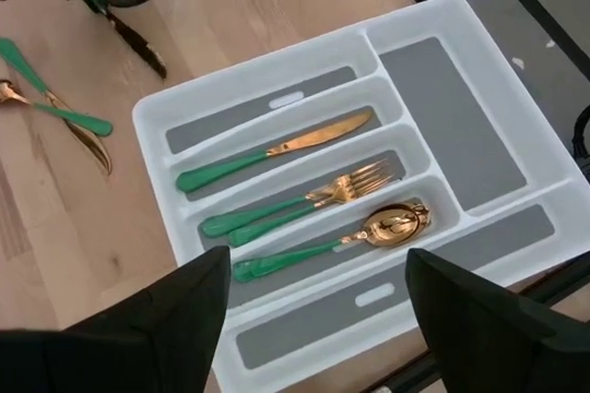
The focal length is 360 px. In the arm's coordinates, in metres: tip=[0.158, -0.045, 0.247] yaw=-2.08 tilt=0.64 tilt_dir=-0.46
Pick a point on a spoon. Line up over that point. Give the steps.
Spoon: pixel (340, 242)
Where the gripper would land: (307, 288)
Gap right in the picture ~ 0.035 m
Gap up in the picture ~ 0.046 m
Picture right, in the arm's axes = (cos(yaw), sin(yaw)) = (cos(-2.08), sin(-2.08)) = (-0.487, -0.873)
Picture up, in the arm's axes = (-sin(yaw), cos(yaw)) = (0.873, -0.487)
Move = gap right * picture right + gap up * picture up = 0.035 * (-0.487, -0.873) + 0.046 * (0.873, -0.487) = (0.023, -0.053) m
Goal = tip + move = (0.158, -0.045) + (0.023, -0.053) = (0.181, -0.098) m
Length of the move = sqrt(0.023**2 + (-0.053)**2) = 0.058 m
Lined up already (within 0.02 m)? 0.058 >= 0.02, so no
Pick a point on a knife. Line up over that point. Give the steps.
Knife: pixel (274, 153)
Where the gripper would land: (307, 288)
Gap right in the picture ~ -0.033 m
Gap up in the picture ~ 0.144 m
Picture right, in the arm's axes = (cos(yaw), sin(yaw)) = (cos(-2.08), sin(-2.08)) = (-0.487, -0.873)
Picture up, in the arm's axes = (-sin(yaw), cos(yaw)) = (0.873, -0.487)
Move = gap right * picture right + gap up * picture up = -0.033 * (-0.487, -0.873) + 0.144 * (0.873, -0.487) = (0.142, -0.041) m
Goal = tip + move = (0.158, -0.045) + (0.142, -0.041) = (0.300, -0.086) m
Length of the move = sqrt(0.142**2 + (-0.041)**2) = 0.148 m
Lined up already (within 0.02 m)? 0.148 >= 0.02, so no
